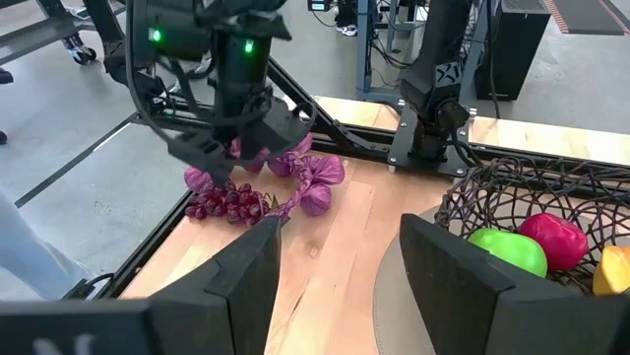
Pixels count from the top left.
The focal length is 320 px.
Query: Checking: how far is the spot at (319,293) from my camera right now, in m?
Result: Approximately 0.402 meters.
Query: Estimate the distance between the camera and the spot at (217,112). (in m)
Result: It's 0.348 meters away.
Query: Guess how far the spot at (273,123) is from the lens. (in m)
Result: I'd say 0.363 meters.
